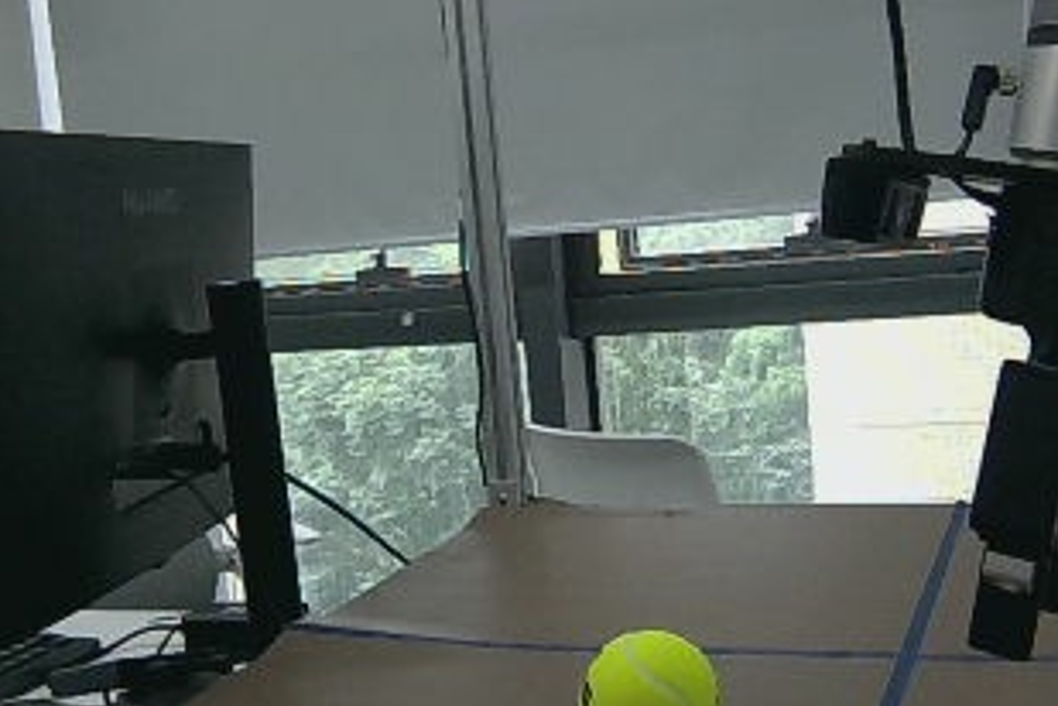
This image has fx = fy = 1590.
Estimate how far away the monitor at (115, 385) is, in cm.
111.2
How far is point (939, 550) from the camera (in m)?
1.118
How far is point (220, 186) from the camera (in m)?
1.315
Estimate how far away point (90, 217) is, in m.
1.085
